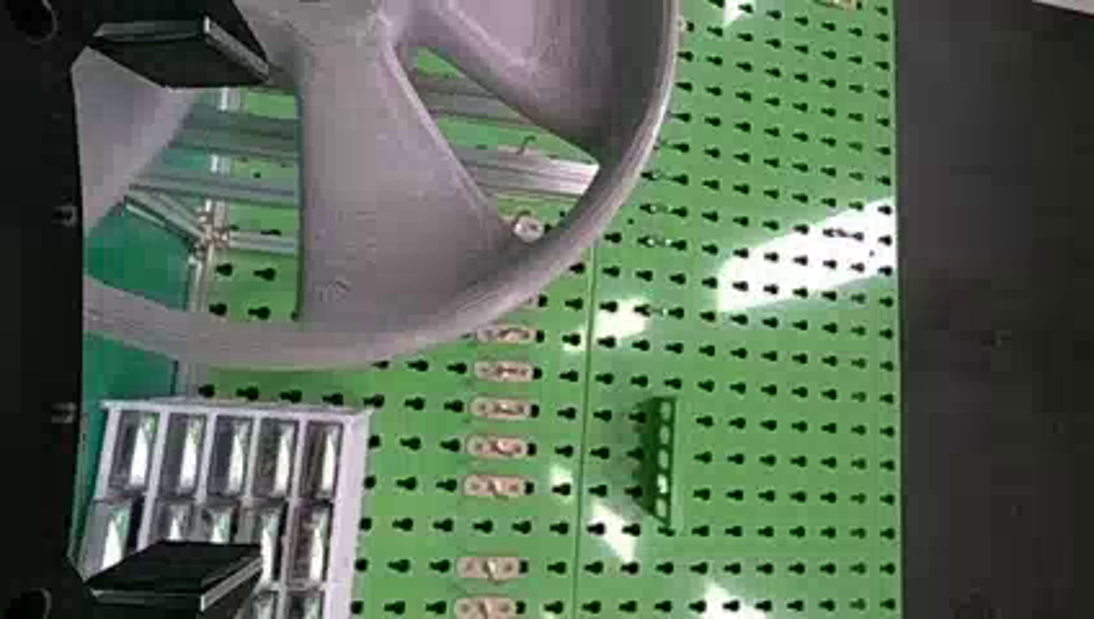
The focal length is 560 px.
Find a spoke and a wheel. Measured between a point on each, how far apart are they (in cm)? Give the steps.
Spoke: pixel (403, 233), depth ≈ 21.2 cm
Wheel: pixel (419, 266), depth ≈ 21.4 cm
Difference across the image ≈ 1.4 cm
Depth difference = 21.4 - 21.2 = 0.2 cm
Distance = √(difference across the image² + depth difference²) = √(1.4² + 0.2²) = 1.4 cm
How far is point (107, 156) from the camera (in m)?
0.191
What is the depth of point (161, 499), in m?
0.513
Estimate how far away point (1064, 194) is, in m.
1.049
